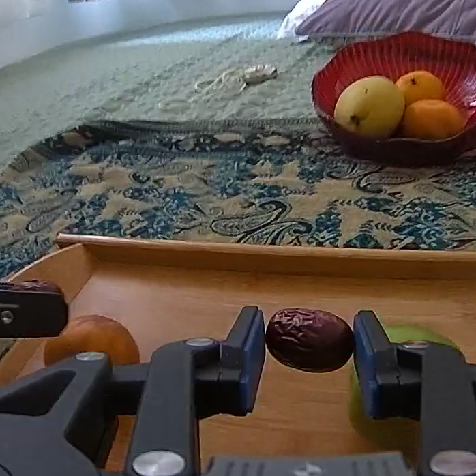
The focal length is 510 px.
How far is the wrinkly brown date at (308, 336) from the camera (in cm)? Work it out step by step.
Real size: about 1.6 cm
Opposite edges: (305, 371), (312, 310)
Size in pixels = sqrt((312 - 305)^2 + (371 - 310)^2) = 61 px
Distance from the camera = focal length * real size / size in pixels = 510 * 1.6 / 61 = 13.4 cm
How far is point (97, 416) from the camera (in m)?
0.075
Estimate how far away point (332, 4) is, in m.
0.995
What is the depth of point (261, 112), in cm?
69.2
